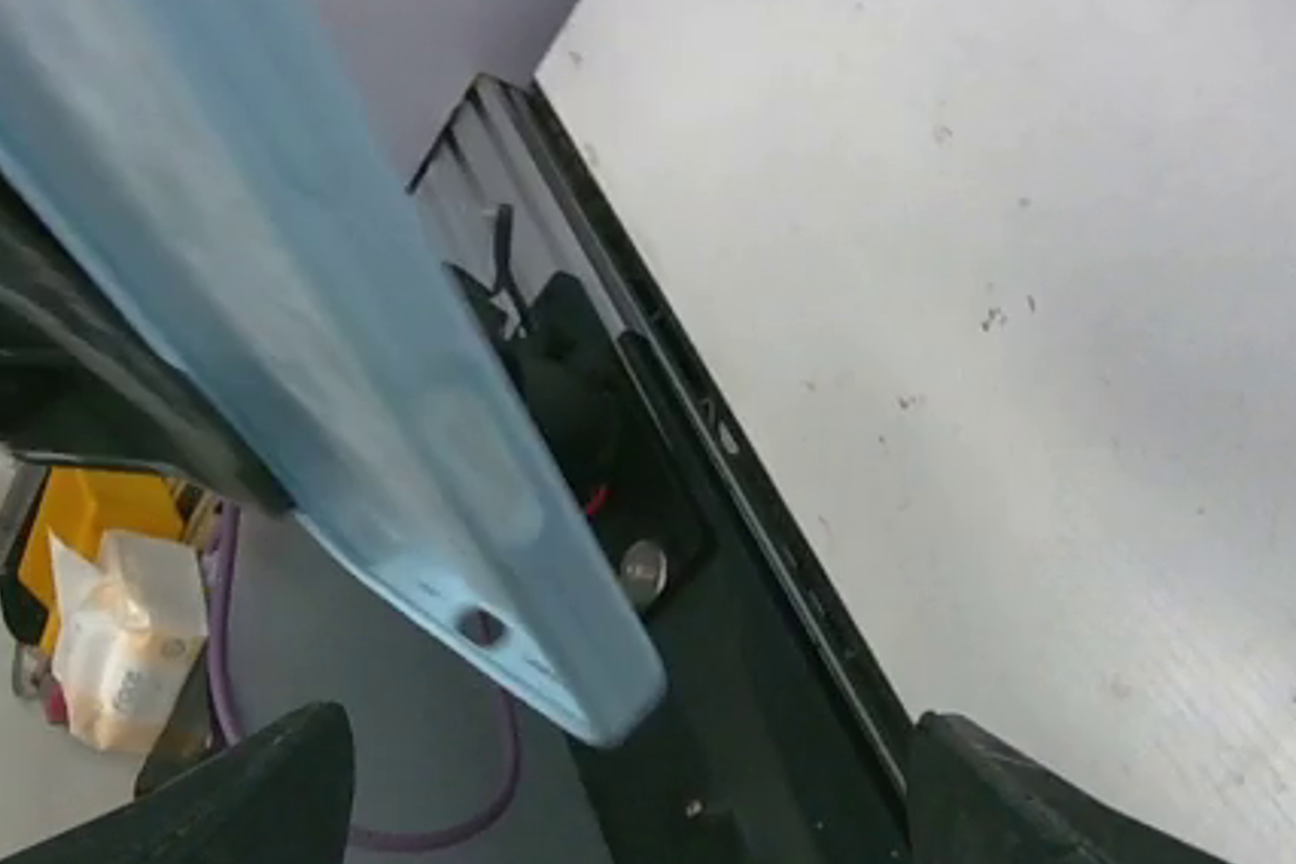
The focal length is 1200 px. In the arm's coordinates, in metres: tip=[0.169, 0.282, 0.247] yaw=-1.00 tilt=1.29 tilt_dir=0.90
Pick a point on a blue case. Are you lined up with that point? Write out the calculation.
Blue case: pixel (108, 22)
Where the gripper would land, going straight down: (630, 733)
Error right in the picture ≈ 0.021 m (measured in the arm's xy plane; from this camera angle, the point appears left of the landing spot)
Error up in the picture ≈ 0.048 m
Picture right, in the arm's axes = (cos(yaw), sin(yaw)) = (cos(-1.00), sin(-1.00)) = (0.540, -0.841)
Picture up, in the arm's axes = (-sin(yaw), cos(yaw)) = (0.841, 0.540)
Move = error right · picture right + error up · picture up = 0.021 · (0.540, -0.841) + 0.048 · (0.841, 0.540) = (0.052, 0.008) m
Target = tip + move = (0.169, 0.282) + (0.052, 0.008) = (0.221, 0.290) m
Distance to move = √(0.052² + 0.008²) = 0.053 m
Lined up (within 0.02 m)? 0.053 ≥ 0.02, so no
